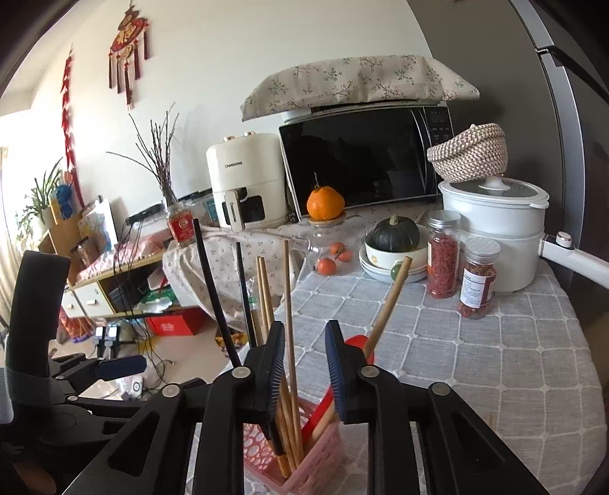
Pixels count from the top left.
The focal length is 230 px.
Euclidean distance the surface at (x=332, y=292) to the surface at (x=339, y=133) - 366 mm
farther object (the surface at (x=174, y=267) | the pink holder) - The surface at (x=174, y=267)
